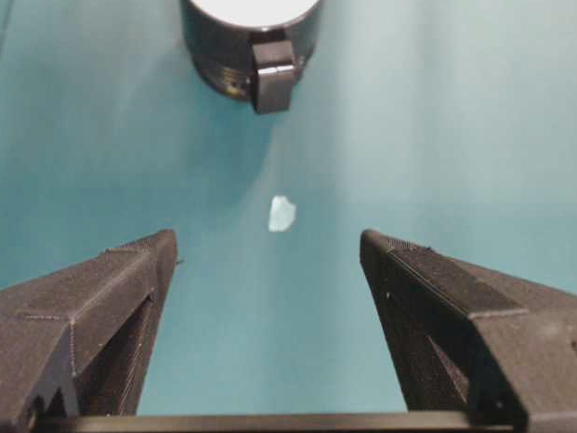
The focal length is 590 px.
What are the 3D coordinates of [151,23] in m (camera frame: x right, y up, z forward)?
(-0.075, 0.106, 0.322)

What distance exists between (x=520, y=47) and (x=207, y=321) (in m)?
0.232

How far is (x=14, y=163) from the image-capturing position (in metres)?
0.288

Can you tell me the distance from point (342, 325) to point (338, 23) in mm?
169

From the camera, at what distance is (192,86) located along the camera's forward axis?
310 millimetres

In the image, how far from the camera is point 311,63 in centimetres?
32.1

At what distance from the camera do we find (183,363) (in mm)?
263

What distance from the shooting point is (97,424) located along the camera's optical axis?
84 mm

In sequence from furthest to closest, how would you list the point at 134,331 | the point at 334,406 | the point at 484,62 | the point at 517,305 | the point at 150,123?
1. the point at 484,62
2. the point at 150,123
3. the point at 334,406
4. the point at 134,331
5. the point at 517,305

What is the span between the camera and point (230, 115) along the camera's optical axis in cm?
30.6

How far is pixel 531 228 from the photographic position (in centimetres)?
29.9

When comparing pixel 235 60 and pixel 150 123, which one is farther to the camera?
pixel 150 123

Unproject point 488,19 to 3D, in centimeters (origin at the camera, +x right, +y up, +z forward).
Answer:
(11.6, 11.4, 34.2)

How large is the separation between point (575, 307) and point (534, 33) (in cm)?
28.5

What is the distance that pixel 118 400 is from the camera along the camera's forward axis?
0.123 meters

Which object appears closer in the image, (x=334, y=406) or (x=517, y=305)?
(x=517, y=305)

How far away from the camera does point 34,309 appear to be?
0.097 m

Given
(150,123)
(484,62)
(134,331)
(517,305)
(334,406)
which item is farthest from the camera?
(484,62)

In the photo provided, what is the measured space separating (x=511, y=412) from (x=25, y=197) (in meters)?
0.257

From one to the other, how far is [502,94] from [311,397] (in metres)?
0.192

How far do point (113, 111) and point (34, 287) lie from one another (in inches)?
8.26

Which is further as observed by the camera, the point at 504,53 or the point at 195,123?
the point at 504,53

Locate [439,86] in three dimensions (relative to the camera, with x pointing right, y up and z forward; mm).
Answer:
(83, 71, 323)
